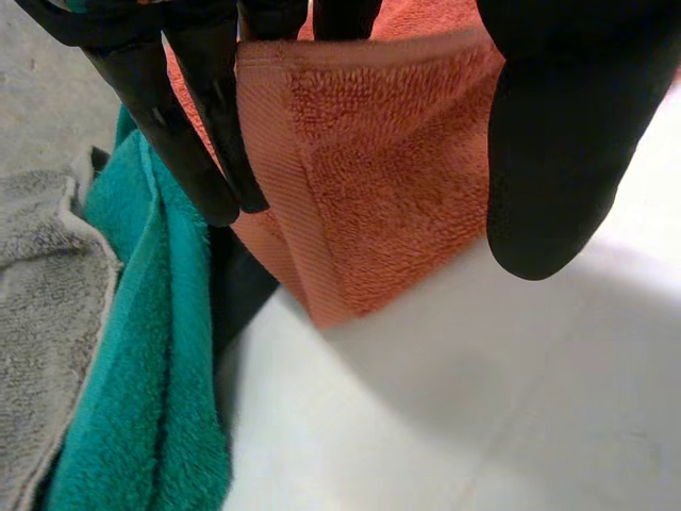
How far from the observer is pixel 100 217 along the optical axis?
21.8cm

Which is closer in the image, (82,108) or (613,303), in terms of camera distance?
(613,303)

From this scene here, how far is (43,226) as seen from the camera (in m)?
0.21

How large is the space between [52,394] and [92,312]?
0.04 m

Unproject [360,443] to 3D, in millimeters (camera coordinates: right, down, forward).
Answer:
(7, 65, 146)

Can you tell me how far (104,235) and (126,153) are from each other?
0.158ft

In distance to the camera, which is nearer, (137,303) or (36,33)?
(137,303)

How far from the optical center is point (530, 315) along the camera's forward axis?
13.3cm

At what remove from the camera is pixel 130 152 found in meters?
0.22

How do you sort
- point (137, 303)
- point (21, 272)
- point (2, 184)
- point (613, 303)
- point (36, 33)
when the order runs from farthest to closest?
point (36, 33) → point (2, 184) → point (21, 272) → point (137, 303) → point (613, 303)

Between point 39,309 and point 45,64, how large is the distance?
368mm

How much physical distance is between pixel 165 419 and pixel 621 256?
0.17m

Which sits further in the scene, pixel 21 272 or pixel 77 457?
pixel 21 272

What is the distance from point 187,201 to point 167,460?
0.11m

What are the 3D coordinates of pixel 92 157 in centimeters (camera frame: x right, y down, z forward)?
(-17.2, -7.0, 28.6)

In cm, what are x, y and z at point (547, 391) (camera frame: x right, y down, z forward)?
(6.0, 3.9, 12.1)

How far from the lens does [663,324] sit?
11.5 centimetres

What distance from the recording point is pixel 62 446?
0.14m

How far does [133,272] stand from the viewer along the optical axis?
172 mm

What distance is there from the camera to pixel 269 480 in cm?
15.7

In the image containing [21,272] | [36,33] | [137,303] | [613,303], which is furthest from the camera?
[36,33]

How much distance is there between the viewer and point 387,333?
0.16 m

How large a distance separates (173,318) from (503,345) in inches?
5.07
